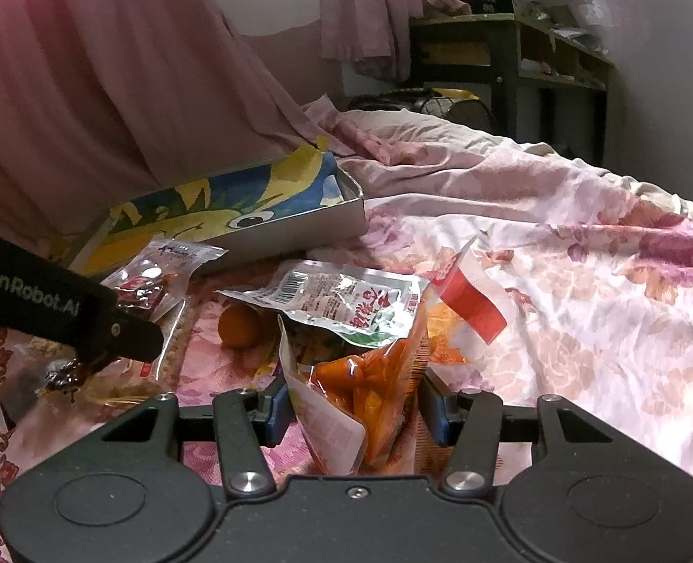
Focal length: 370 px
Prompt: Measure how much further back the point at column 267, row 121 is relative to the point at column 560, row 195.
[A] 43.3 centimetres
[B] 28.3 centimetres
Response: [B]

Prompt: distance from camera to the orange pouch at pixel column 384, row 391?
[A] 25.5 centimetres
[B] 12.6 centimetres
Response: [B]

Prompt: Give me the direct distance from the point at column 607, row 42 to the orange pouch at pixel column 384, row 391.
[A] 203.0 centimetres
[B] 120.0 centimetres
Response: [A]

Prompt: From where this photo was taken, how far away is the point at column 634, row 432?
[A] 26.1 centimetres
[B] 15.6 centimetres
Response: [B]

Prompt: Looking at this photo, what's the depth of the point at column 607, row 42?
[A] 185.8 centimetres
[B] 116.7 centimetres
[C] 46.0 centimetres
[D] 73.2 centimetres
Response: [B]

